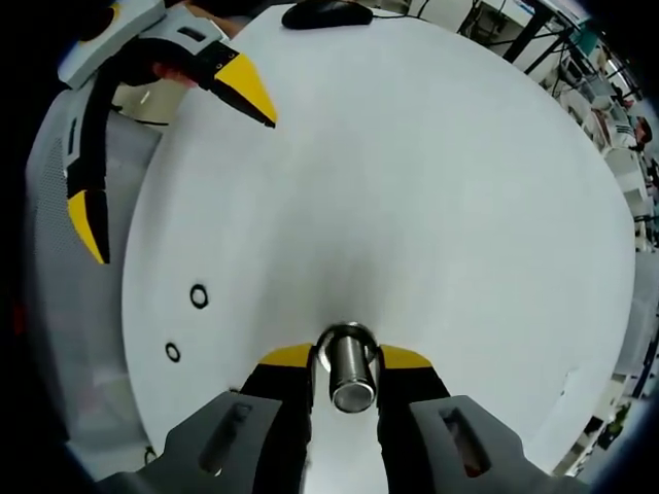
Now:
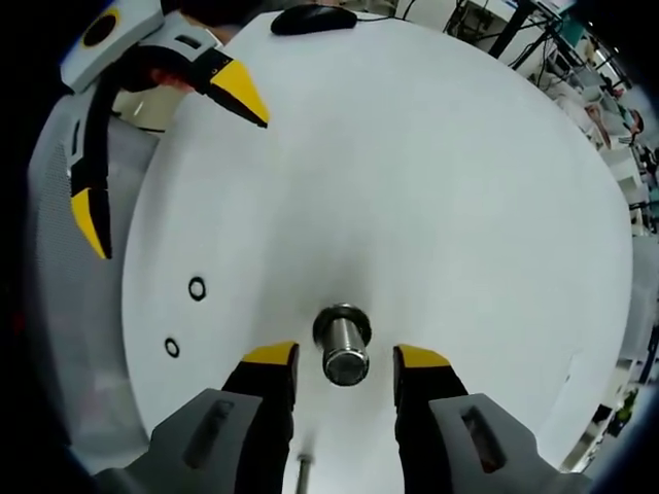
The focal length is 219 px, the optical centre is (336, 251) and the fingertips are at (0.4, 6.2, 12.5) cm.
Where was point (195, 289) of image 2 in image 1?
[197, 297]
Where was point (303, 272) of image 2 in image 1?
[308, 280]
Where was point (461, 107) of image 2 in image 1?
[473, 110]
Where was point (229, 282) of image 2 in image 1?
[231, 290]
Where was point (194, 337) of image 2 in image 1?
[195, 343]
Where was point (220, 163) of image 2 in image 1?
[224, 163]
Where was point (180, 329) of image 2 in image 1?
[181, 335]
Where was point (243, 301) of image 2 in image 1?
[246, 309]
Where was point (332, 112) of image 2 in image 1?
[342, 111]
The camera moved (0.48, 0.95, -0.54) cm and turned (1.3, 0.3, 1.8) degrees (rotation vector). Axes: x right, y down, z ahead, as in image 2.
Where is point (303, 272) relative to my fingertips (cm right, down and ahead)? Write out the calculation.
Same point in image 1: (308, 280)
Lens distortion: small
Corrected for the turn = (308, 280) rotated by (-1.3, -0.3, -1.8) degrees = (308, 286)
Parallax in y = 286 − 272 = 14 px
Pixels from centre = 286 − 251 = 35 px
Depth = (focal length × move down − pixels from centre × move ahead) ÷ parallax = (219 × 0.95 − 35 × (-0.54)) ÷ 14 = (208.05 − (-18.9)) ÷ 14 = 226.95 ÷ 14 = 16.2 cm
Right of the camera = (x − centre x) × depth ÷ focal length = (303 − 336) × 16.2 ÷ 219 = -2.4 cm
Down from the camera = (y − centre y) × depth ÷ focal length = (272 − 251) × 16.2 ÷ 219 = 1.6 cm
From the fingertips = (right, down, depth) − fingertips = (-2.4, 1.6, 16.2) − (0.4, 6.2, 12.5) = (-2.8, -4.6, 3.7) cm
Is that point where the fingertips would close? no
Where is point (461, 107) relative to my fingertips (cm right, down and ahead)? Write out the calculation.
Same point in image 1: (473, 110)
Lens distortion: too large to triangulate
Depth ≈ 16.7 cm
Right of the camera ≈ 13.4 cm
Down from the camera ≈ -15.5 cm
From the fingertips = (right, down, depth) − fingertips = (13.4, -15.5, 16.7) − (0.4, 6.2, 12.5) = (13.0, -21.7, 4.2) cm
Is that point where the fingertips would close? no
